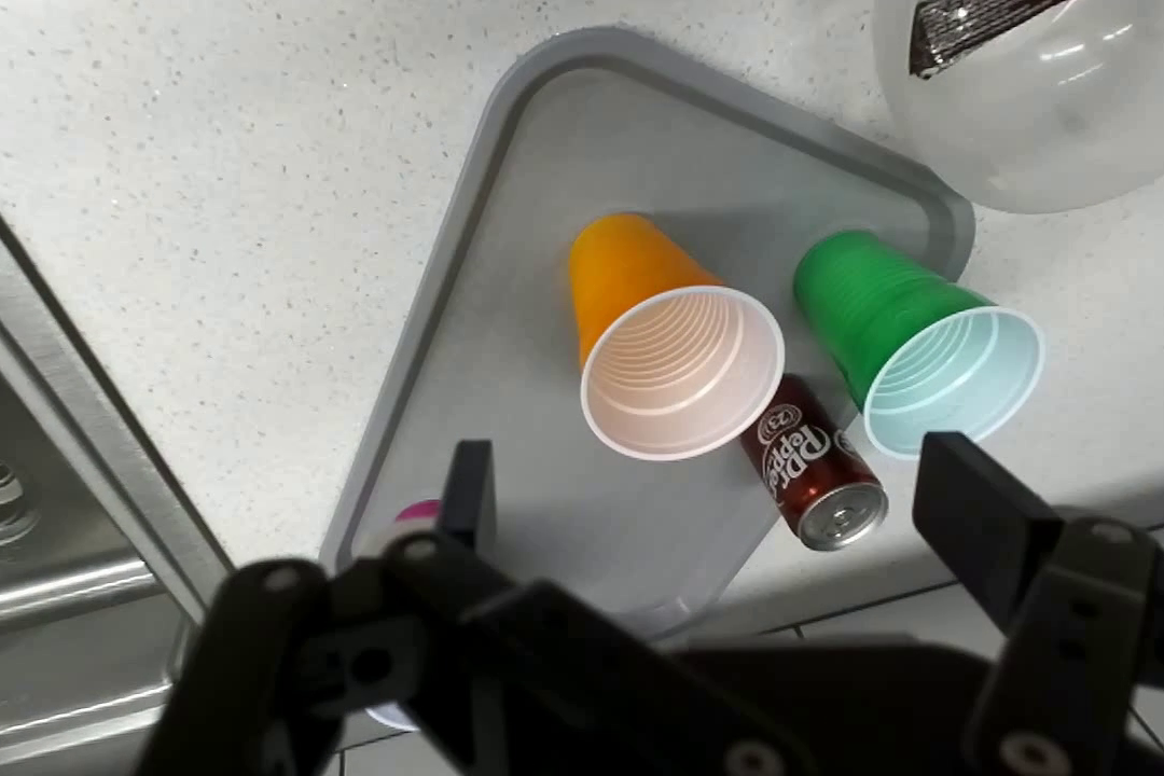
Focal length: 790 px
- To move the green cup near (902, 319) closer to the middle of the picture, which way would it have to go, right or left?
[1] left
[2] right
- 1
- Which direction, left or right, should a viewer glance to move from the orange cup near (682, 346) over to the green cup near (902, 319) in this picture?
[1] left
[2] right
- 2
